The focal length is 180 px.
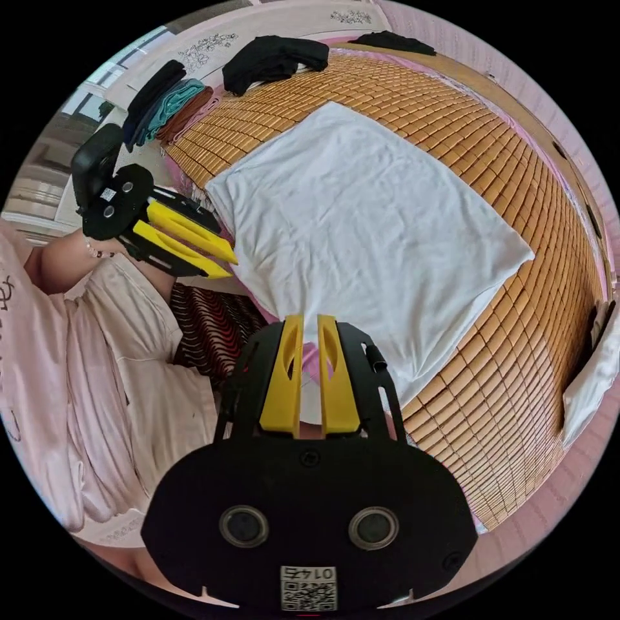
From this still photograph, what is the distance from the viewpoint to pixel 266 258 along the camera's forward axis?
0.738 feet

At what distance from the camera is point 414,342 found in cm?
19.2

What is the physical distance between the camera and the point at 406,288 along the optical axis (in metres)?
0.192

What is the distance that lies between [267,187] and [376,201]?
0.157m

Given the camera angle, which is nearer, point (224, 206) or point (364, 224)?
point (364, 224)

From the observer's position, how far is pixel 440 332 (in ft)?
0.606

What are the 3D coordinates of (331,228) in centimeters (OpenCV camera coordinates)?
(2.6, -10.7, 20.8)

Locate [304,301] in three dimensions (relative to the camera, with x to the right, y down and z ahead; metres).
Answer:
(-0.007, -0.016, 0.216)

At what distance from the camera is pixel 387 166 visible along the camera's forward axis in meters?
0.189

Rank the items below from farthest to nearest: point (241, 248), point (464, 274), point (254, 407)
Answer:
point (241, 248) > point (464, 274) > point (254, 407)

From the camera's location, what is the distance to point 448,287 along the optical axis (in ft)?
0.594

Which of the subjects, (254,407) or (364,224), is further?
(364,224)

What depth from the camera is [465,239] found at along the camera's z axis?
0.173m

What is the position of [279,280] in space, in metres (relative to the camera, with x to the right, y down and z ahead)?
(-0.038, -0.043, 0.222)

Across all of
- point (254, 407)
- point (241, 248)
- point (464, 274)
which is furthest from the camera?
point (241, 248)

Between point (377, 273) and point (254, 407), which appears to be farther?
point (377, 273)

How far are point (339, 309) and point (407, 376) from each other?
118 mm

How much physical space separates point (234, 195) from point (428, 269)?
30.0 cm

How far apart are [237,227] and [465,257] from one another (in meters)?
0.317

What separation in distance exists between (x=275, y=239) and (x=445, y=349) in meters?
0.257

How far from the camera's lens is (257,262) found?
0.228 metres

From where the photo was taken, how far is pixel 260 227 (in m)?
0.226

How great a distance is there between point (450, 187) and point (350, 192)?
0.507ft
